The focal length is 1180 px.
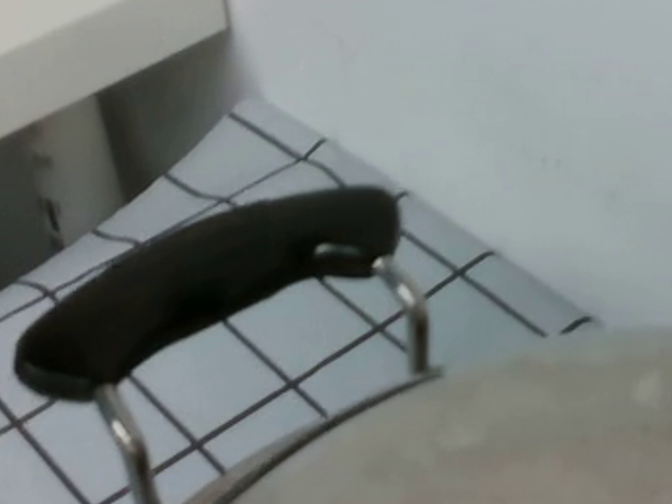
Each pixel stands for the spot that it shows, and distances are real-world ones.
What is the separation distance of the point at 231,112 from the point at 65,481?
0.201 meters

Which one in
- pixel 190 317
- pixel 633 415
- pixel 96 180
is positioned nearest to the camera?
pixel 633 415

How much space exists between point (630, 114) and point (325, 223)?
163 millimetres

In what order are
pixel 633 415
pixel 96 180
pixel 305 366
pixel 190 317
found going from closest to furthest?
pixel 633 415 → pixel 190 317 → pixel 305 366 → pixel 96 180

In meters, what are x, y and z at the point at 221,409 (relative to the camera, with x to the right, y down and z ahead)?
(-0.040, 0.055, 0.411)

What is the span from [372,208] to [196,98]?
13.01 inches

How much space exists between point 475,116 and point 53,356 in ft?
0.839

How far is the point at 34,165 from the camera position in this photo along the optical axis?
545mm

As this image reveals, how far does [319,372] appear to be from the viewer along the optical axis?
421 mm

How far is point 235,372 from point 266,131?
135mm

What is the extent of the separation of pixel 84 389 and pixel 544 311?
0.826ft

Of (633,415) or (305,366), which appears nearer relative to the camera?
(633,415)

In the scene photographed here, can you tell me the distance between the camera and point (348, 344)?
1.410ft

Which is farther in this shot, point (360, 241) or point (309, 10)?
point (309, 10)

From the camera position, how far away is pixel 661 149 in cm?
37.3

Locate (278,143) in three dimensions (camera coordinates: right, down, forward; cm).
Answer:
(-2.5, -4.6, 51.4)

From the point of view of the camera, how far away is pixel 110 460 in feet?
1.306

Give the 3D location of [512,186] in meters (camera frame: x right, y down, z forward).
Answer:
(0.065, -0.024, 0.439)

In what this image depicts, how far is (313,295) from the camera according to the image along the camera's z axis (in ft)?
1.471

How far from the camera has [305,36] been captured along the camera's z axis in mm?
496

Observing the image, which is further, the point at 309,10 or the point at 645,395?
the point at 309,10

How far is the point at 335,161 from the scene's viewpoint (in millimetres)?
504

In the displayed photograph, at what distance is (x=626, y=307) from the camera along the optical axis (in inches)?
16.48
